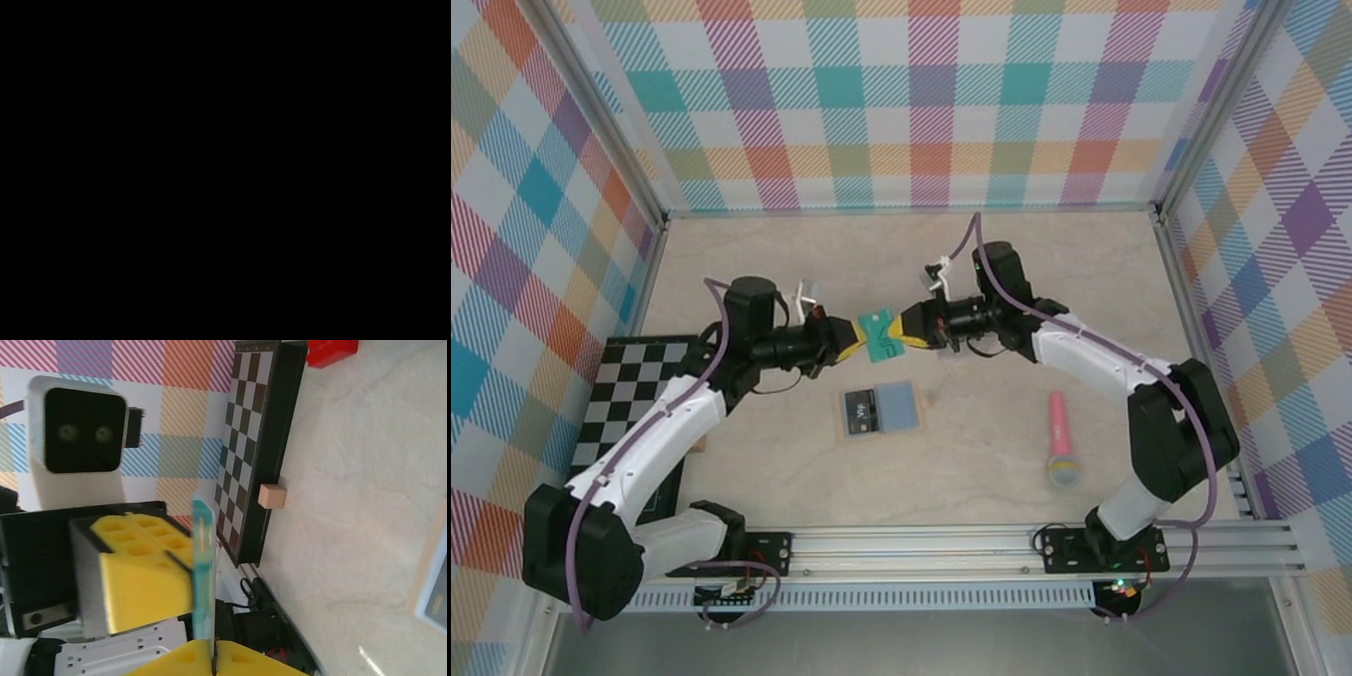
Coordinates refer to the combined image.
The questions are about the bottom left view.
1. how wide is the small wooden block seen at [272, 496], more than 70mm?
No.
